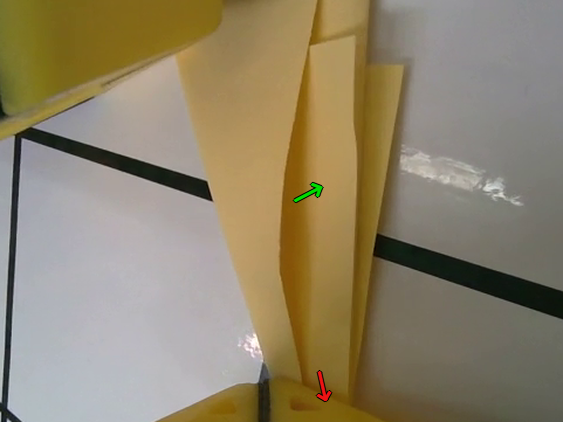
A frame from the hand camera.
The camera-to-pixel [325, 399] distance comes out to 79 mm.
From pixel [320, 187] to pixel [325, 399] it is 37 mm.
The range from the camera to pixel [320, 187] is 85 mm.
